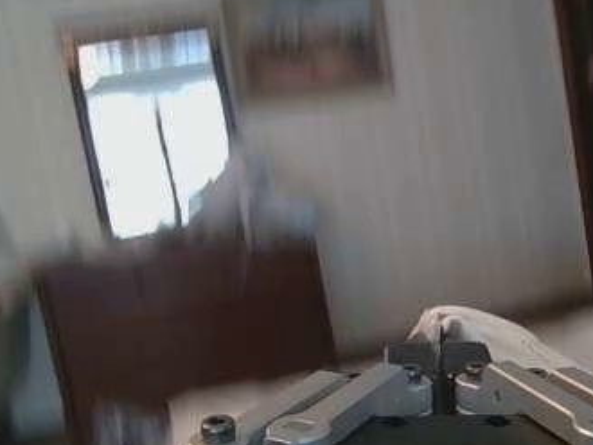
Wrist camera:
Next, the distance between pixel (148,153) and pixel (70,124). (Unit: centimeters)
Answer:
36.9
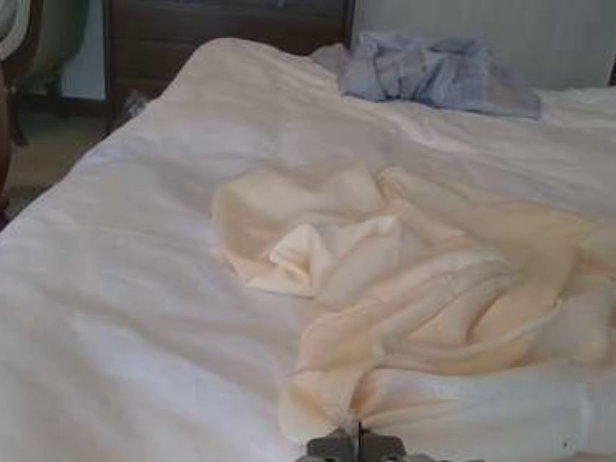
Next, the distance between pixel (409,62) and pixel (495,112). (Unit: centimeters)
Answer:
18.7
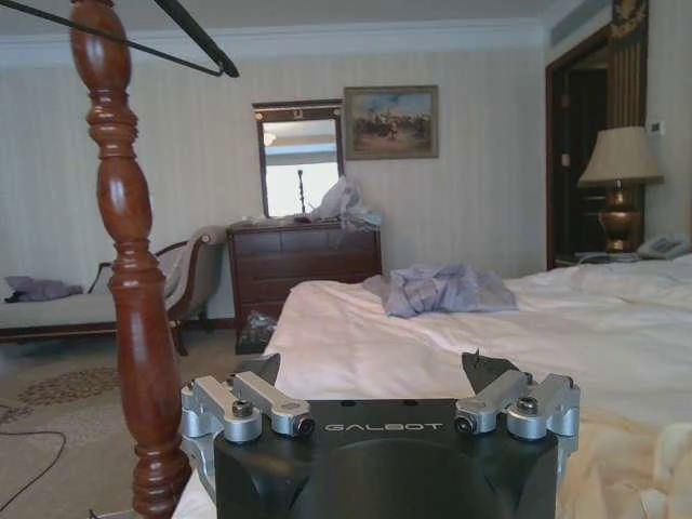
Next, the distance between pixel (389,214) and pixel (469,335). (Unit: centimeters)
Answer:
281.7
